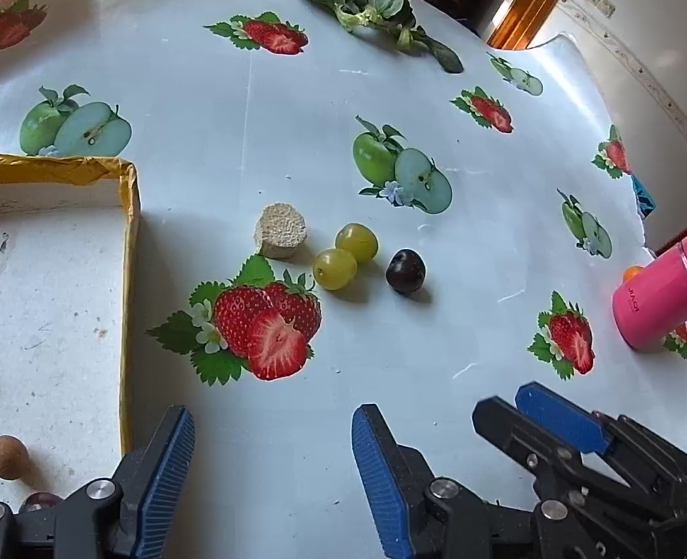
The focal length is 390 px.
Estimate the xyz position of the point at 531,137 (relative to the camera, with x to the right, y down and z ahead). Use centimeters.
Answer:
(23.7, -17.5, 41.8)

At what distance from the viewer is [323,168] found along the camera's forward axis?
0.896 feet

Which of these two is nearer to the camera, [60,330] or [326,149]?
[60,330]

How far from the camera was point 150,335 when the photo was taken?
18.1 centimetres

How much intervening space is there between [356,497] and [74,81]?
1.127ft

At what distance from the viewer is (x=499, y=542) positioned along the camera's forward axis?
65 mm

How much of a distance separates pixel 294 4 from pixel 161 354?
14.52 inches

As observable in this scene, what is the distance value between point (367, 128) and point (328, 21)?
0.159 metres

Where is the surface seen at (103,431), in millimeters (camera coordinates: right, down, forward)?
(-110, 71, 146)

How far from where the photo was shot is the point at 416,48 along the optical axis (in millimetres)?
398

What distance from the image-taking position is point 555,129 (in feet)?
1.508

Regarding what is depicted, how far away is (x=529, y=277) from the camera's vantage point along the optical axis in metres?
0.305

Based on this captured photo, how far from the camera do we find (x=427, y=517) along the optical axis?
7.3cm

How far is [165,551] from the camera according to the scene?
131 millimetres

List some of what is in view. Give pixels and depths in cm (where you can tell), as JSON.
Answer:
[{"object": "dark plum", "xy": [404, 271], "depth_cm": 23.8}, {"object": "pink bottle", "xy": [666, 291]}, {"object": "pale round slice", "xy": [282, 230], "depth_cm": 22.4}, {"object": "brown ball", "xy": [7, 456], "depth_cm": 10.7}, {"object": "tray", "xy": [121, 301]}]

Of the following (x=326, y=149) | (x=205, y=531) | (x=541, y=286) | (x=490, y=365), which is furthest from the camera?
(x=541, y=286)

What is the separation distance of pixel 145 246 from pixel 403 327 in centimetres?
16.3

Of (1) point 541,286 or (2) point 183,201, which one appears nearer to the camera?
(2) point 183,201
